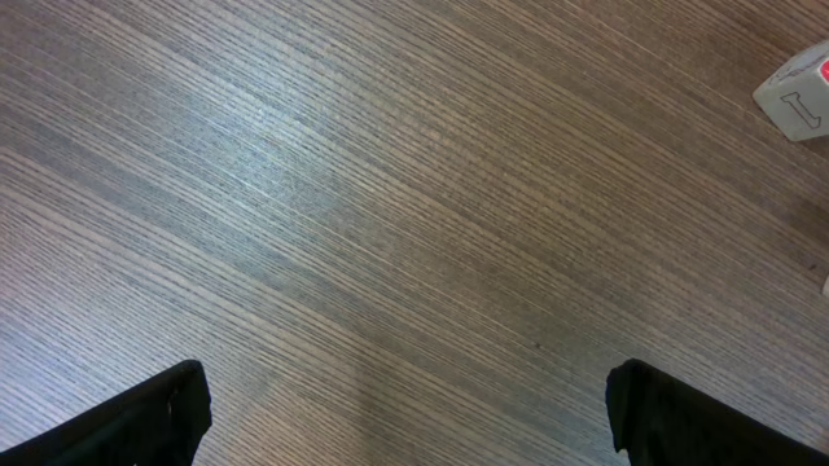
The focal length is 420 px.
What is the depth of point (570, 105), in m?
0.194
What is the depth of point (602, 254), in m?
0.193
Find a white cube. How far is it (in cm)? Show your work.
Pixel: (793, 95)
Edges: (791, 60), (791, 139)
Apparent span = 139 − 60 = 79 px
Physical span ≈ 3.5 cm
Distance from the camera = focal length × physical span ÷ apparent span = 420 × 3.5 ÷ 79 = 18.6 cm
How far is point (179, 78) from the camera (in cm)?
18.9
